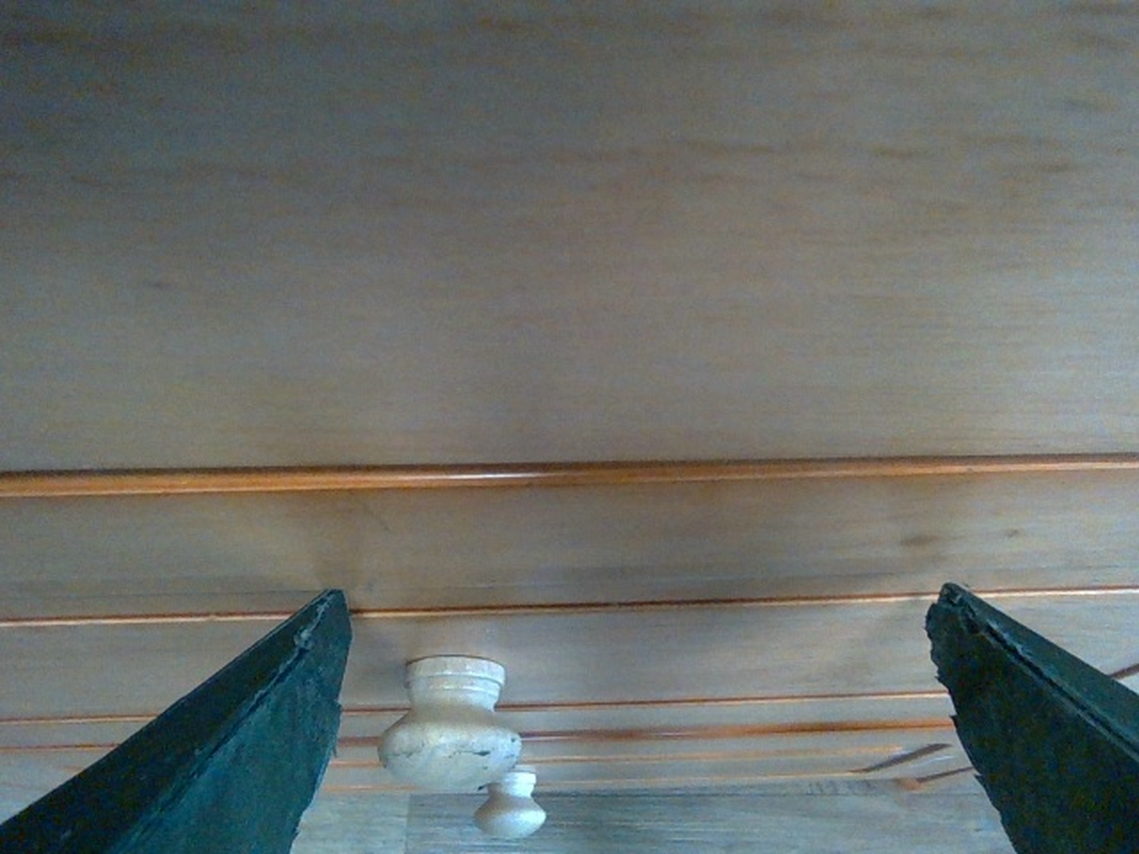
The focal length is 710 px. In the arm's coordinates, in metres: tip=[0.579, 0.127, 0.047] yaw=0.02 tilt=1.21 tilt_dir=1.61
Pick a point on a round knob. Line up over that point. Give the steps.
Round knob: at (452, 719)
Where the gripper would land: (626, 594)
Gap right in the image ≈ -0.027 m
Gap up in the image ≈ -0.009 m
Image right, in the arm's axes = (cos(yaw), sin(yaw)) = (cos(0.02), sin(0.02)) = (1.000, 0.020)
Image up, in the arm's axes = (-sin(yaw), cos(yaw)) = (-0.020, 1.000)
Move = gap right × image right + gap up × image up = -0.027 × (1.000, 0.020) + (-0.009) × (-0.020, 1.000) = (-0.027, -0.010) m
Goal = tip + move = (0.579, 0.127) + (-0.027, -0.010) = (0.552, 0.117) m
Distance to move = √((-0.027)² + (-0.010)²) = 0.029 m
Lined up before moving (within 0.02 m)? 0.029 ≥ 0.02, so no
